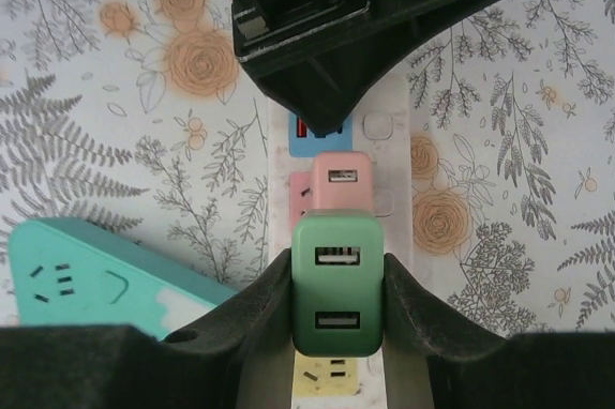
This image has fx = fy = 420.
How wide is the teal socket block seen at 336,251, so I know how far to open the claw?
Approx. 2.3 cm
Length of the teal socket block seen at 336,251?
Approx. 4.1 cm
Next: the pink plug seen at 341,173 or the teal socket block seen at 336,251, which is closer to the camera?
The teal socket block
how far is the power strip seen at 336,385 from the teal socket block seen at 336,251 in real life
Approx. 13.1 cm
